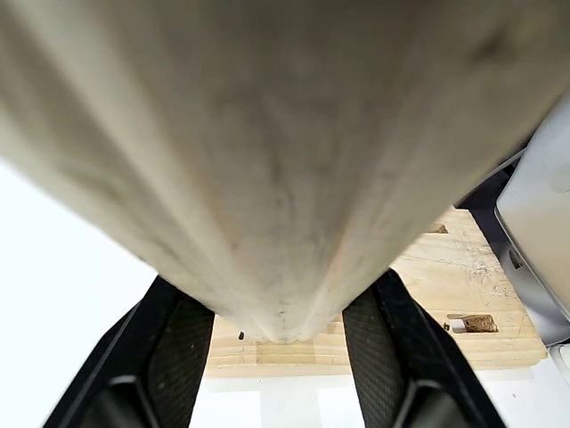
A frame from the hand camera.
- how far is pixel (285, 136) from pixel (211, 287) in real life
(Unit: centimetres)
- 4.2 centimetres
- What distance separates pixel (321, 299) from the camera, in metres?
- I'd say 0.068 metres.
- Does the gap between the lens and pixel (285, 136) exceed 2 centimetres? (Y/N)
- Y
